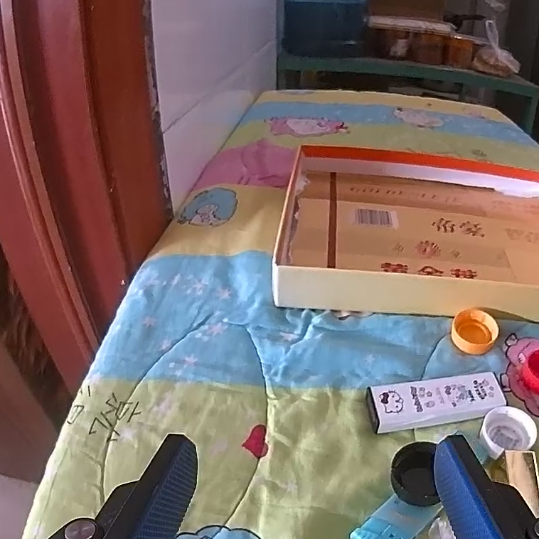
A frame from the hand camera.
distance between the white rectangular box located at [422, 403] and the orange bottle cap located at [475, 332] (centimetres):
7.8
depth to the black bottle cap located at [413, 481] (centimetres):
18.4
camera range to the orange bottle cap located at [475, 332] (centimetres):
27.6
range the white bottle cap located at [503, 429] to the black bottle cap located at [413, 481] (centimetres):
6.6
